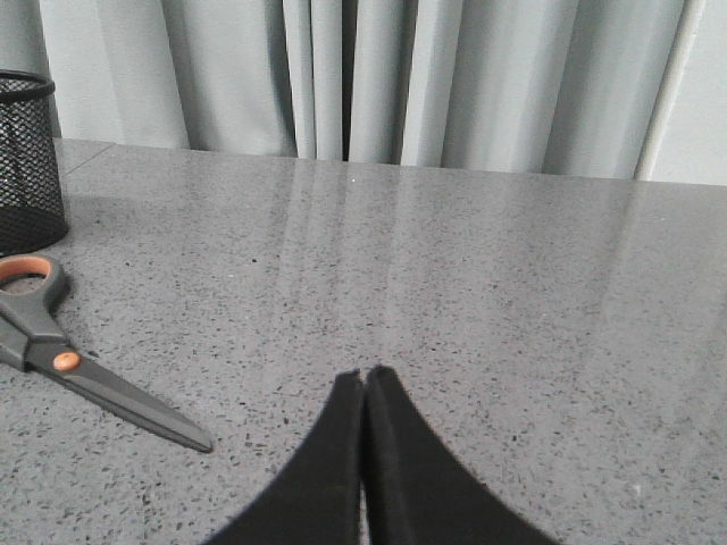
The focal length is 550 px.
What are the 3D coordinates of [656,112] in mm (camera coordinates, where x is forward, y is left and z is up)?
(603, -309, 159)

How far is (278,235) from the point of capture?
1.321ft

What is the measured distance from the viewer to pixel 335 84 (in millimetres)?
590

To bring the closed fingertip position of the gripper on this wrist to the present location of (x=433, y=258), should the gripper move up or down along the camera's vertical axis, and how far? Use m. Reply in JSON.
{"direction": "up", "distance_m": 0.034}

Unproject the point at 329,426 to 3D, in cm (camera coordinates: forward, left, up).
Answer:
(8.9, 0.6, -2.6)

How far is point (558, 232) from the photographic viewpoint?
448mm

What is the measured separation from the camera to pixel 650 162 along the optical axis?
2.034ft

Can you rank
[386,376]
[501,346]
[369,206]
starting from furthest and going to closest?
[369,206]
[501,346]
[386,376]

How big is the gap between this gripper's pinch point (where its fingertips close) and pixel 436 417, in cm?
13.0

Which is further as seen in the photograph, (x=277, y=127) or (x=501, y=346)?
(x=277, y=127)

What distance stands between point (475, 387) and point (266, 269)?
6.17 inches

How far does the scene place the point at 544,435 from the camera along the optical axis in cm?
23.4

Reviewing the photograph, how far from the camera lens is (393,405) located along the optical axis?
95 millimetres

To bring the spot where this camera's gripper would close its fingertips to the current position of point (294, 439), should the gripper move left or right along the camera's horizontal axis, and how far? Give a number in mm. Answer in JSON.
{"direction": "left", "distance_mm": 30}

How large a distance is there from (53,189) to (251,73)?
286 mm

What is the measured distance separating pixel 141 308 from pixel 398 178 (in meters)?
0.312

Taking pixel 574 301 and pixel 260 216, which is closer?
pixel 574 301

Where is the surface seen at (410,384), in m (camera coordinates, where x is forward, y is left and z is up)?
(0.258, -0.020, -0.057)

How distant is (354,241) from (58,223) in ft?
0.646

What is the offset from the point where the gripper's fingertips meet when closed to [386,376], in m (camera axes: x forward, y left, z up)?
(-0.007, -0.003, 0.009)

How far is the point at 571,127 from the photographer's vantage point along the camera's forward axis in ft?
2.039

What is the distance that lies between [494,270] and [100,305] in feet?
0.792

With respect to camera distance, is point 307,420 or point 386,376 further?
point 307,420

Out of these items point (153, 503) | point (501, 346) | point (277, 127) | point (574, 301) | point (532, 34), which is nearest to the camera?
point (153, 503)

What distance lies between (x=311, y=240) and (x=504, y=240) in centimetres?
14.7

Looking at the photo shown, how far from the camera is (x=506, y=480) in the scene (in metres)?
0.210

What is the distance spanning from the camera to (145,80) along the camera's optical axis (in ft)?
1.863
